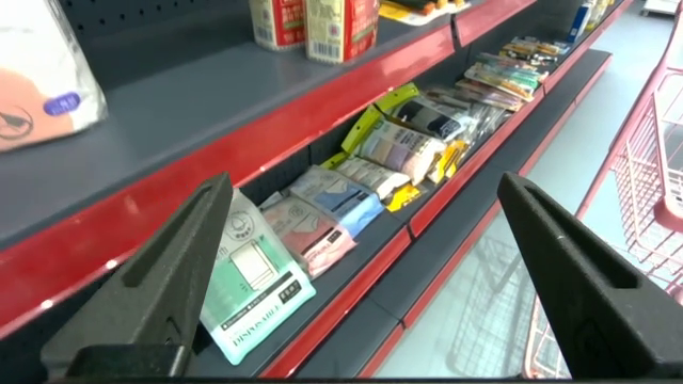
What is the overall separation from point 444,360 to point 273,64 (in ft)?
3.291

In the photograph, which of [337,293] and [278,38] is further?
[337,293]

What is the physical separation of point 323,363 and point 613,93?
2374 mm

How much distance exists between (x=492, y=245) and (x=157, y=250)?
54.31 inches

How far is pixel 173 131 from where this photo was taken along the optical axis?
26.6 centimetres

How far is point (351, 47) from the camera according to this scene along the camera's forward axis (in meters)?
0.335

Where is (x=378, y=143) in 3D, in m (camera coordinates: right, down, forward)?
(0.094, -0.137, 0.869)

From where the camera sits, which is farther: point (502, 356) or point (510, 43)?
point (510, 43)

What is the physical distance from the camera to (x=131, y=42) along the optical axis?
1.382 feet

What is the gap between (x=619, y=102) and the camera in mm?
2070

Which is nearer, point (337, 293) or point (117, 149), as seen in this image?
point (117, 149)

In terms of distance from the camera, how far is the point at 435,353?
1.059 m

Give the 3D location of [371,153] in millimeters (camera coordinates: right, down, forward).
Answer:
(78, -113, 868)

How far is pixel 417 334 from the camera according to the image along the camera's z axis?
1.093 meters

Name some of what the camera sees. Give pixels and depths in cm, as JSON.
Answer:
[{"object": "white tissue pack", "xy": [43, 75], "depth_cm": 24.0}]

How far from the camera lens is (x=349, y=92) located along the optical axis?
342 mm

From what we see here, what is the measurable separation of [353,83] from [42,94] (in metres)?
0.246

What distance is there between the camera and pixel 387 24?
441mm
